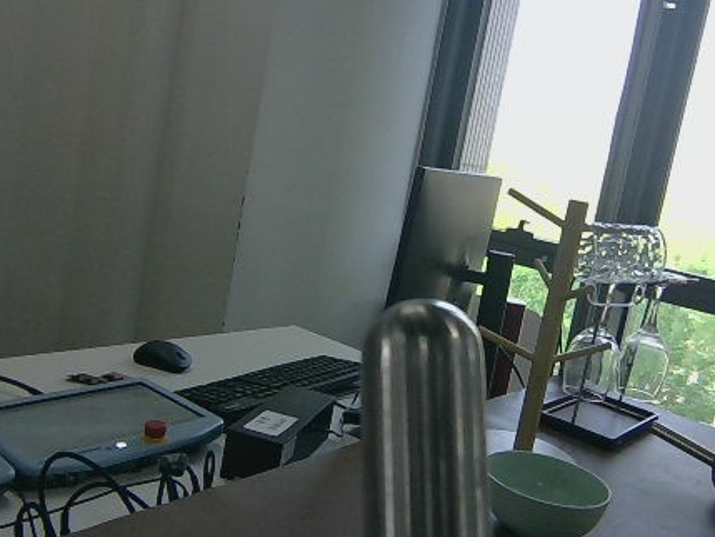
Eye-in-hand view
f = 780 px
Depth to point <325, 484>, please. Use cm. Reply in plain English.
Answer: 82.9 centimetres, roughly.
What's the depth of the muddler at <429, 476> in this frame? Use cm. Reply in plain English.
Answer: Somewhere near 13.0 centimetres.
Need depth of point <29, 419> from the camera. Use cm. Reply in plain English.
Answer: It's roughly 104.8 centimetres from the lens.
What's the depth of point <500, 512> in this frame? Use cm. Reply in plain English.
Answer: It's roughly 77.1 centimetres from the lens.
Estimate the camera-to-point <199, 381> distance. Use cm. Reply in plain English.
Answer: The depth is 139.0 centimetres.
